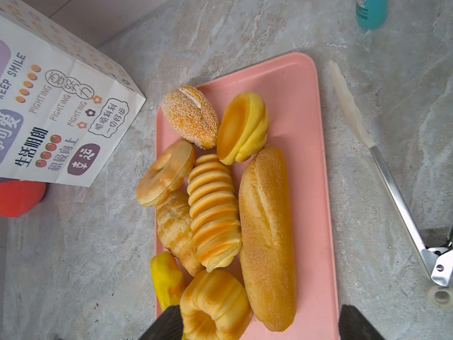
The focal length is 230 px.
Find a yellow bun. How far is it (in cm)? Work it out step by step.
Pixel: (215, 307)
Opposite edges: (184, 290), (243, 332)
Apparent size = √((243 − 184)² + (332 − 290)²) = 72 px
True size ≈ 8.1 cm
Depth = focal length × true size ÷ apparent size = 230 × 8.1 ÷ 72 = 25.9 cm
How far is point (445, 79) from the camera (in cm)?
23.9
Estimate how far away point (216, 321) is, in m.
0.251
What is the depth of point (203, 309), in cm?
25.2
